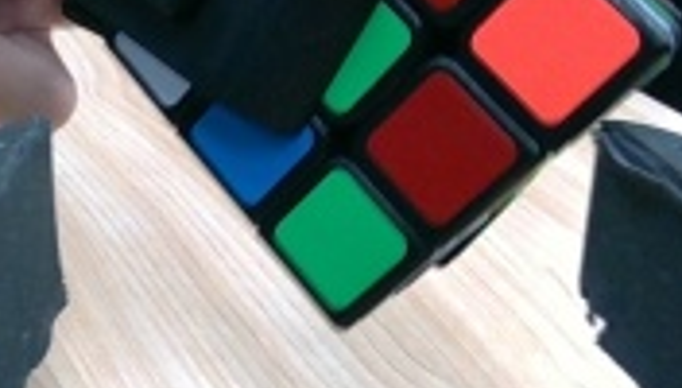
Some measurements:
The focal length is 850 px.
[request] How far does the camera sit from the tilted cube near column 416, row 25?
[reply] Roughly 11.0 cm.
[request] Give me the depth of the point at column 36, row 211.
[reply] Roughly 8.8 cm.
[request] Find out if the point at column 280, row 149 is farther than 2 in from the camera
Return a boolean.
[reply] True
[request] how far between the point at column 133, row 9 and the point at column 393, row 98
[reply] Roughly 3.7 cm.
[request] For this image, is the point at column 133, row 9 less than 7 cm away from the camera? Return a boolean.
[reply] False
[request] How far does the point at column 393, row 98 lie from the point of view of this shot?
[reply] Roughly 11.2 cm.
